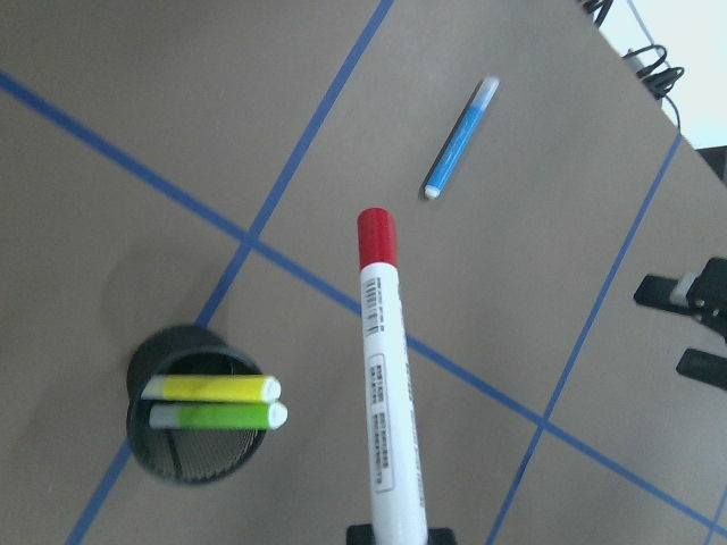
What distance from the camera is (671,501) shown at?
2.470 feet

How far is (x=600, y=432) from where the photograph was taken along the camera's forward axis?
66.2cm

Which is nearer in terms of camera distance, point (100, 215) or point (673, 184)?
point (100, 215)

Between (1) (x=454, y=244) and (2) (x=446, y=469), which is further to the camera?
(2) (x=446, y=469)

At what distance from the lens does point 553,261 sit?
1.900ft

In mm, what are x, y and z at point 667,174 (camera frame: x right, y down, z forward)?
(361, -120, 626)

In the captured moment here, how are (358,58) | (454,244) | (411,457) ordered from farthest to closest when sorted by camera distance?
(454,244), (358,58), (411,457)

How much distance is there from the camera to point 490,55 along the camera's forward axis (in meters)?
0.497

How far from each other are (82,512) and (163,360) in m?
0.158

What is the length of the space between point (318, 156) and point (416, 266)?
5.58 inches

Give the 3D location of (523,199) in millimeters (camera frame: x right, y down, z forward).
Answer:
(165, -78, 546)

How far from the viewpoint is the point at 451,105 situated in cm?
49.1

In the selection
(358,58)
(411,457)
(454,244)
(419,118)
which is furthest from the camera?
(454,244)

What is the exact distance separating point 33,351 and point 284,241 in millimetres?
205

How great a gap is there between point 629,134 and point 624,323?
0.734ft

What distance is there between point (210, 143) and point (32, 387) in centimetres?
22.6

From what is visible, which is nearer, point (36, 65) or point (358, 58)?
point (36, 65)

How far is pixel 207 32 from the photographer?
1.294 feet

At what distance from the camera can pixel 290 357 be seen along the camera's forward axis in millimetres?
471

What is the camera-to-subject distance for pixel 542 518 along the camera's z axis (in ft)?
2.114

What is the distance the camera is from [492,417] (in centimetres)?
58.2

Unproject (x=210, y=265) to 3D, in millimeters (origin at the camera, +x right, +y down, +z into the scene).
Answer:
(-124, -8, 427)

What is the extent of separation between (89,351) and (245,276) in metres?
0.131
